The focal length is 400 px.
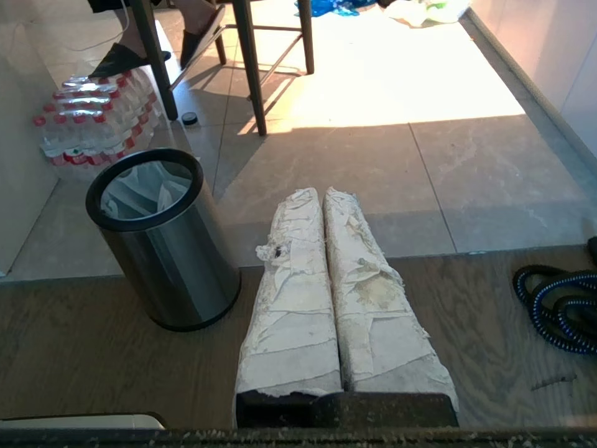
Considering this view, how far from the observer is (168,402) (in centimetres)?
76.2

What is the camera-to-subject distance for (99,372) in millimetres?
812

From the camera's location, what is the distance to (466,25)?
1.71 metres

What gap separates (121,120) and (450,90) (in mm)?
1084

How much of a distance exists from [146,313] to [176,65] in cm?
117.0

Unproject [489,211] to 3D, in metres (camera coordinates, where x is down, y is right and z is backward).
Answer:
(-0.030, 0.480, -1.021)

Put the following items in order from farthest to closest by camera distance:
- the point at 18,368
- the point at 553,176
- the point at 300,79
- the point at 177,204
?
the point at 300,79
the point at 553,176
the point at 18,368
the point at 177,204

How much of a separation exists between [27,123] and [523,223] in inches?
52.92

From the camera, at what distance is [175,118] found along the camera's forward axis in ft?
4.57

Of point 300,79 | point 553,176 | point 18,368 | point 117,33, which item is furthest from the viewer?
point 117,33

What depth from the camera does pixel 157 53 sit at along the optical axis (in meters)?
1.23

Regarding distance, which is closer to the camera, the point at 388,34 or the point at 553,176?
the point at 553,176

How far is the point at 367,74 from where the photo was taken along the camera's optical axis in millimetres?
1511

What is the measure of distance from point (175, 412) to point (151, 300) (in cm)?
21.6

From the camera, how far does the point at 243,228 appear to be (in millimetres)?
1041

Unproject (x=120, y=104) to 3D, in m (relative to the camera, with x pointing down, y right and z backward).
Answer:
(-0.348, -0.523, -1.154)

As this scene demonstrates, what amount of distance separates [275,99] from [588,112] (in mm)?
931

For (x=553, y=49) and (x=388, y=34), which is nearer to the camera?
(x=553, y=49)

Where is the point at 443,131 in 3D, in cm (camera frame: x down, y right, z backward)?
(-28.5, 44.4, -125.1)

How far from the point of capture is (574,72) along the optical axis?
1.04 metres

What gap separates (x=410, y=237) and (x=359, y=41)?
1.08 m

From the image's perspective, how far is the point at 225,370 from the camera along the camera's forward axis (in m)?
0.80

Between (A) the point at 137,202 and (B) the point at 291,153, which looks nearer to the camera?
(A) the point at 137,202
